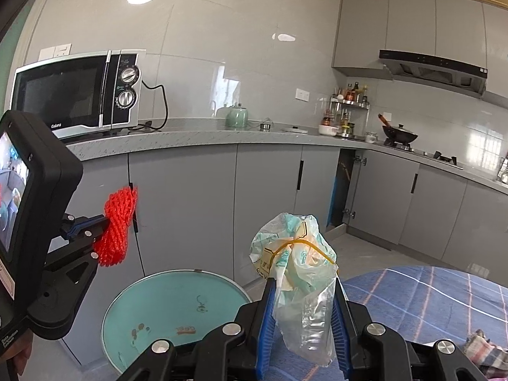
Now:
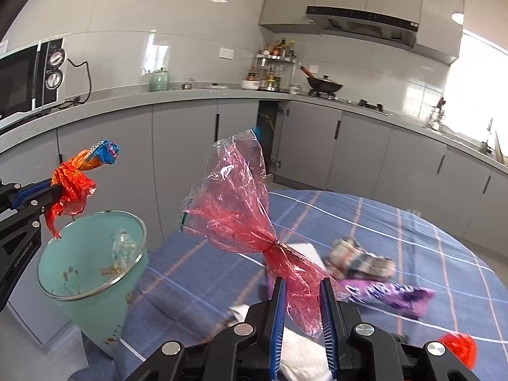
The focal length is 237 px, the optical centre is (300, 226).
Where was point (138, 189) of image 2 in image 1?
[215, 232]
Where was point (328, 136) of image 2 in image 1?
[405, 189]
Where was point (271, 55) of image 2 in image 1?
[345, 99]
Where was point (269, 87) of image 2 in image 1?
[344, 133]
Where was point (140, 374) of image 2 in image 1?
on the gripper
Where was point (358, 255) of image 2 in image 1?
[491, 351]
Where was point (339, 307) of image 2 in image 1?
on the gripper
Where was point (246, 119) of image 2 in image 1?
[328, 168]
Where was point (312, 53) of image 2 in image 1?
[384, 99]
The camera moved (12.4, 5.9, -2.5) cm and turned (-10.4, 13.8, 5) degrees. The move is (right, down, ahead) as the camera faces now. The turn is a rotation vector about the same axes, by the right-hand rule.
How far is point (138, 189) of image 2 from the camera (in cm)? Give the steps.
Match in image 1: (215, 232)
Lens distortion: too large to triangulate
Estimated depth: about 78.1 cm
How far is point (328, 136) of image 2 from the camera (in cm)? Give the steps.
Match in image 1: (405, 189)
Lens distortion: too large to triangulate
Estimated depth: about 173.9 cm
